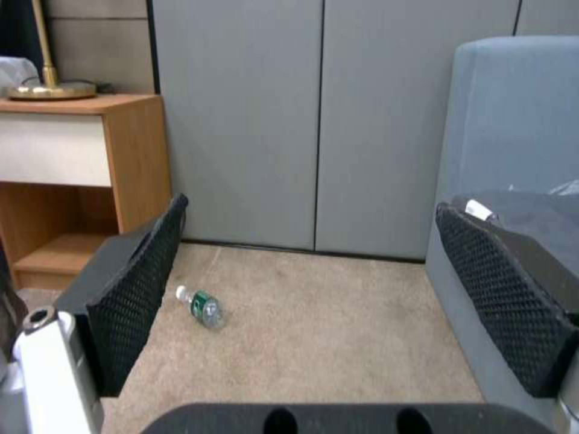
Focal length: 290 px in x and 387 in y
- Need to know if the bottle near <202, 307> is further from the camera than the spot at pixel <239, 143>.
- No.
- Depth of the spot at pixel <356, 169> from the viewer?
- 38.4 inches.
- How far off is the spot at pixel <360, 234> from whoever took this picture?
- 40.9 inches.
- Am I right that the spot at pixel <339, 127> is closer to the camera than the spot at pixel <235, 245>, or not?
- Yes.
